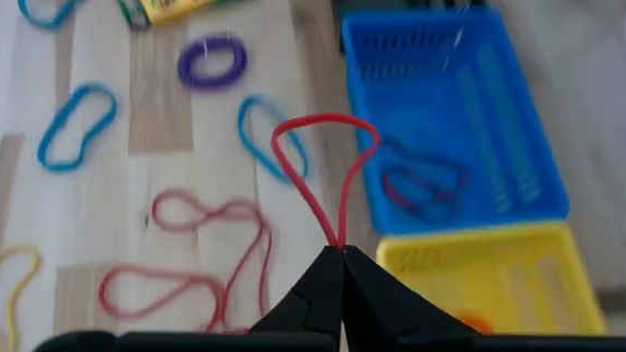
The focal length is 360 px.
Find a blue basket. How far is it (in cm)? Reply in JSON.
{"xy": [439, 88], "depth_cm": 29.4}
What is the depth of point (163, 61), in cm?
28.4
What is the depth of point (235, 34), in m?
0.30
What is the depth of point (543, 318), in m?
0.21
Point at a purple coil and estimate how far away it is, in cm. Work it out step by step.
Pixel: (223, 42)
Opposite edges: (179, 61), (246, 61)
Span in the image = 246 - 179 = 67 px
Physical span ≈ 5.3 cm
Depth = focal length × physical span / span in the image = 360 × 5.3 / 67 = 28.5 cm
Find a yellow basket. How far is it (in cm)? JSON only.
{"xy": [499, 275], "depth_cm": 24.3}
